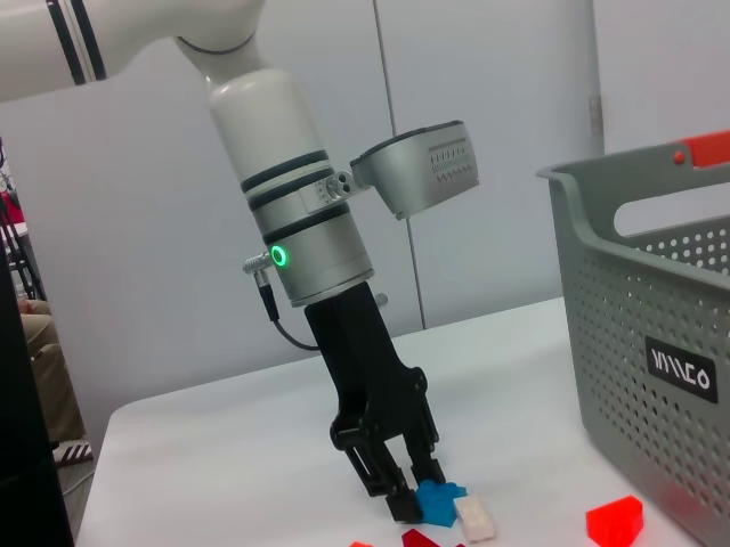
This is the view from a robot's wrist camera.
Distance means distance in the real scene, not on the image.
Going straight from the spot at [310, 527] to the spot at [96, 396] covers 16.3 inches.
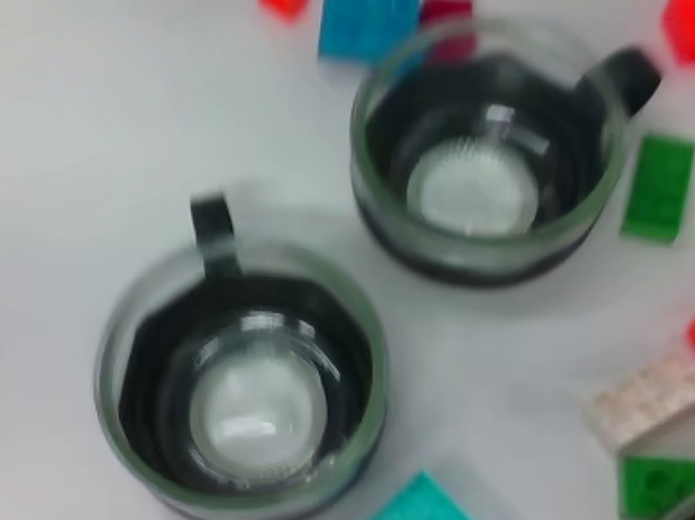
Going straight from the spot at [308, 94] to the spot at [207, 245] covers 3.2 inches.
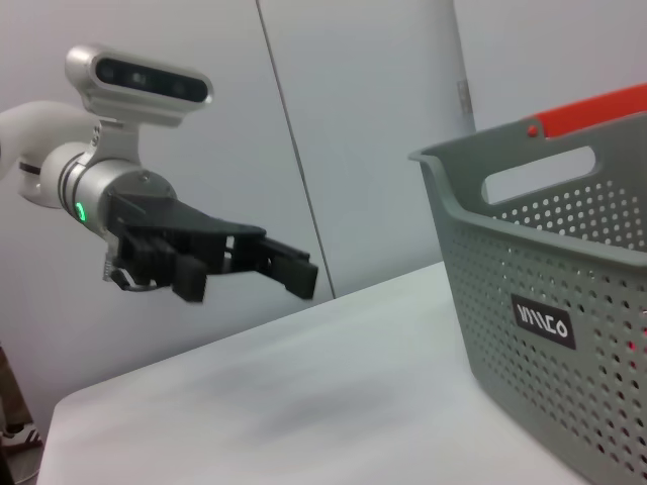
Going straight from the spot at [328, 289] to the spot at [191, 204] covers 8.4 inches.
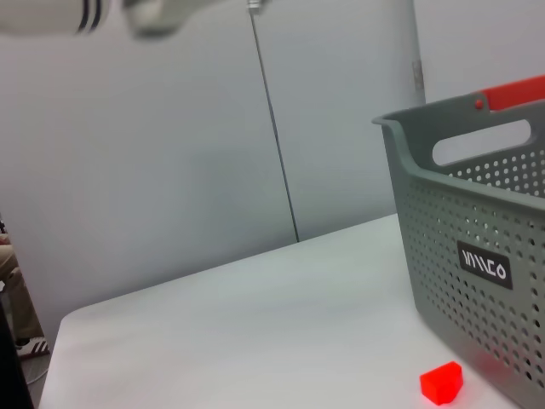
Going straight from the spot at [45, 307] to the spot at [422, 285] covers 21.8 inches.
